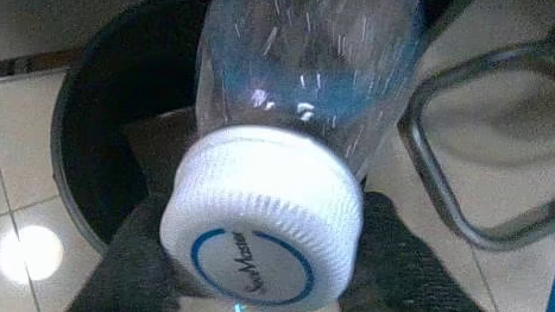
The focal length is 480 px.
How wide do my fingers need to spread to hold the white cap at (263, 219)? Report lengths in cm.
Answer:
around 2.8 cm
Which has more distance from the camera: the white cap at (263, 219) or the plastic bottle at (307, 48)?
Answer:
the plastic bottle
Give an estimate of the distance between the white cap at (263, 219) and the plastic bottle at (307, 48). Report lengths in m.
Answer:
around 0.041 m
